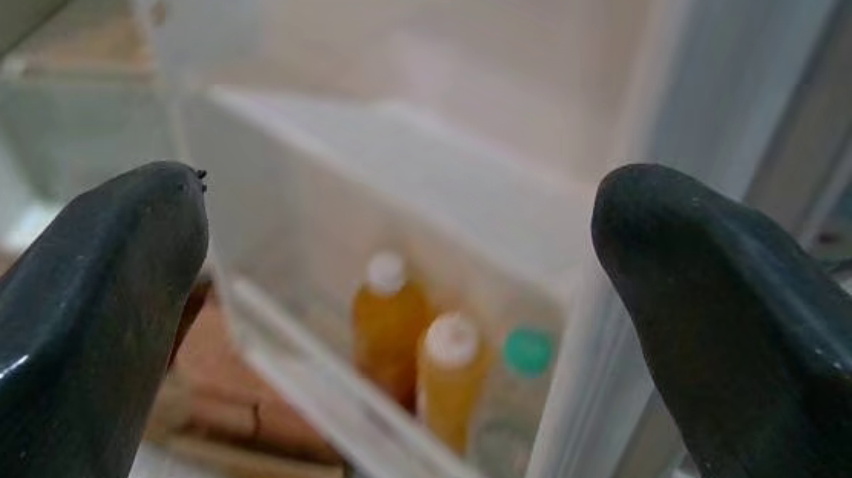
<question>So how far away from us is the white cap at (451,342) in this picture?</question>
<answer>Around 46.6 centimeters.</answer>
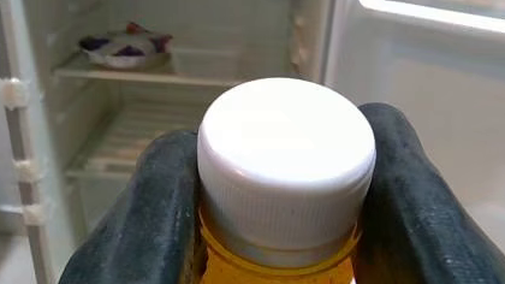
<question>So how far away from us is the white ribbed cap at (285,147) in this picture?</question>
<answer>Around 7.4 centimeters.</answer>
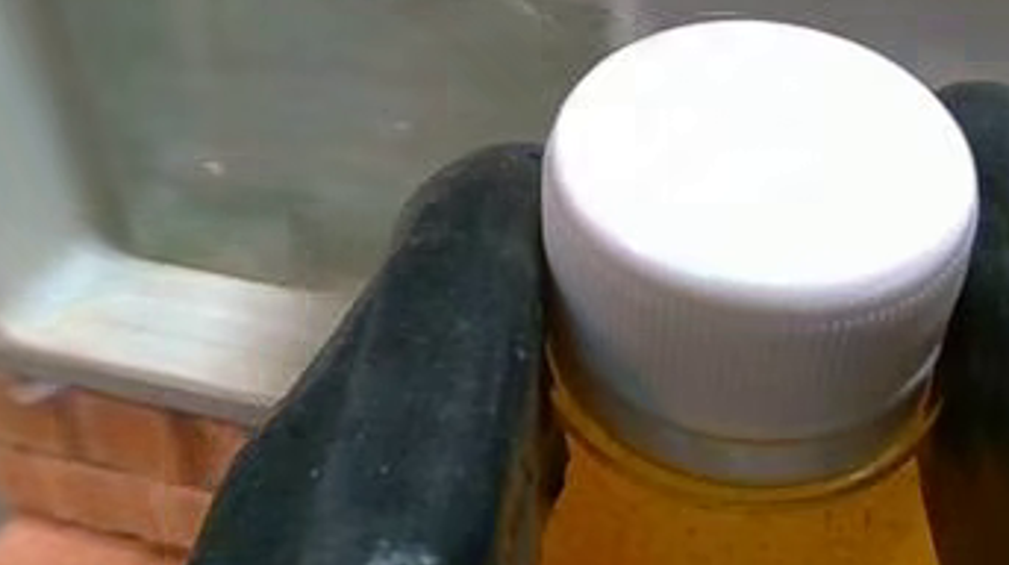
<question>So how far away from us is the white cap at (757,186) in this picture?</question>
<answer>Around 7.3 centimeters.</answer>
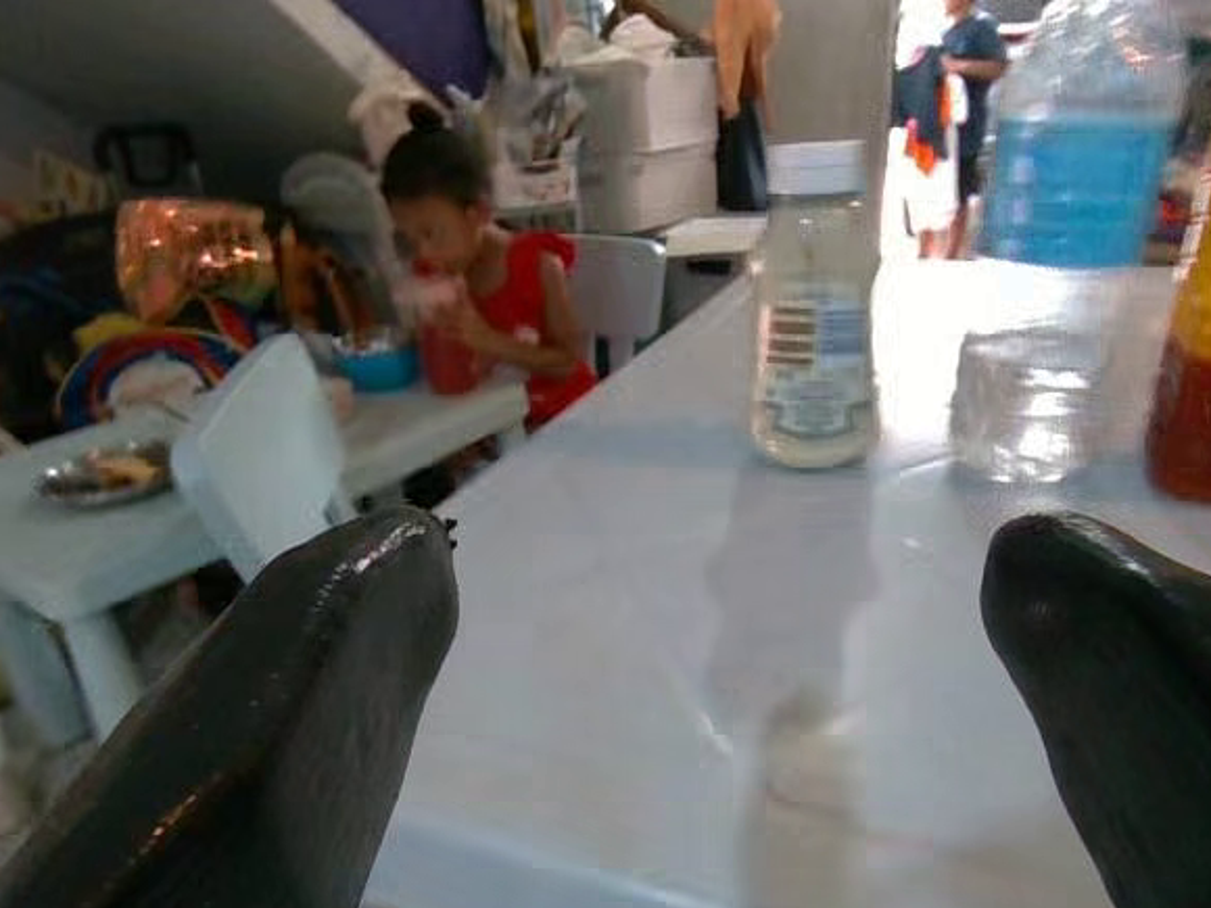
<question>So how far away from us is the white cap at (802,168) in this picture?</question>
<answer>Around 34.0 centimeters.</answer>
